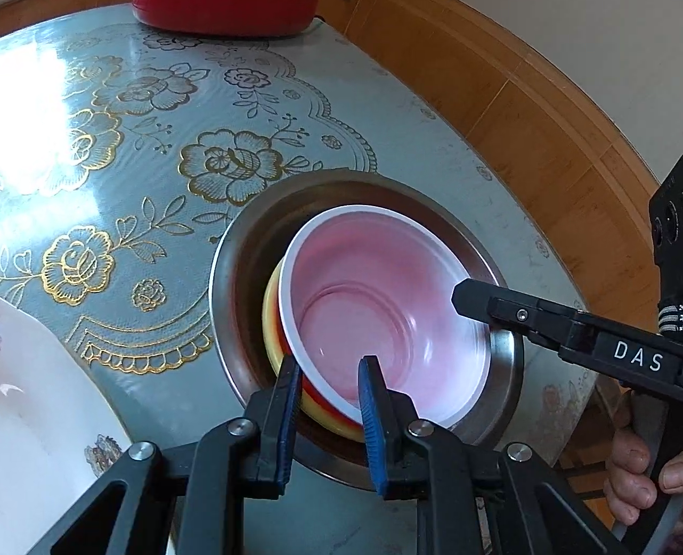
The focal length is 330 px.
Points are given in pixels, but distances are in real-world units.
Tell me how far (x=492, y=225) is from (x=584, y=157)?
781 mm

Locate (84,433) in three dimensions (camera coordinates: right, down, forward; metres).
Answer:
(-0.093, 0.057, 0.082)

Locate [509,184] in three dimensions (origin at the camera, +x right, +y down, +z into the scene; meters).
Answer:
(0.601, -0.332, 1.029)

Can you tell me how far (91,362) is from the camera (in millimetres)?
135

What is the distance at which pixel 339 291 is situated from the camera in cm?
17.4

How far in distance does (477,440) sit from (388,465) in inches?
3.97

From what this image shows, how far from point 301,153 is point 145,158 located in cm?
13.8

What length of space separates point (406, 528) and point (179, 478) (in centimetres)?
15.5

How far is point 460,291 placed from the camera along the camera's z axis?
0.157m

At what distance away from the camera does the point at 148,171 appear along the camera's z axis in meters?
0.210

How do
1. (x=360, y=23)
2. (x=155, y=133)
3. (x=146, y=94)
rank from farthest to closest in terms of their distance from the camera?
1. (x=360, y=23)
2. (x=146, y=94)
3. (x=155, y=133)

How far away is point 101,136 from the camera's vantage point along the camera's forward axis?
0.208 metres

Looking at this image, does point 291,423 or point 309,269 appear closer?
point 291,423

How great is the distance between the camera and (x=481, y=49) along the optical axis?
2.884ft

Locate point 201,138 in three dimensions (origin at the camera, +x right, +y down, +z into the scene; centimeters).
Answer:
(-11.9, -12.0, 24.5)

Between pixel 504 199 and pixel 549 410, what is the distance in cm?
26.9

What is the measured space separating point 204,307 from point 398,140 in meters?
0.289

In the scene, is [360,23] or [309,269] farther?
[360,23]

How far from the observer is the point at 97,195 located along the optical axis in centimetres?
18.3

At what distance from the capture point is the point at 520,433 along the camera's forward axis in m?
0.209

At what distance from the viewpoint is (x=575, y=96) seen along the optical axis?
69.7 cm

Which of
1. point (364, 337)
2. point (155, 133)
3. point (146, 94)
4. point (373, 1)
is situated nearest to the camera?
point (364, 337)

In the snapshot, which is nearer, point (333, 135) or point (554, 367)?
point (554, 367)
